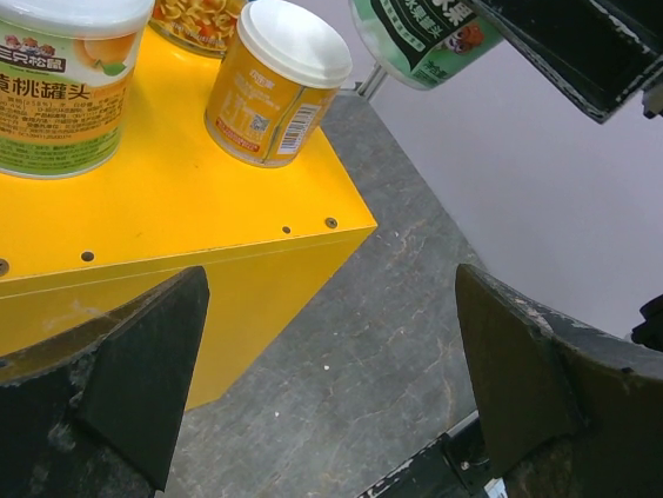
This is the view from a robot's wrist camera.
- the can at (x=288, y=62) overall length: 3.7 in
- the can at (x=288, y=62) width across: 2.4 in
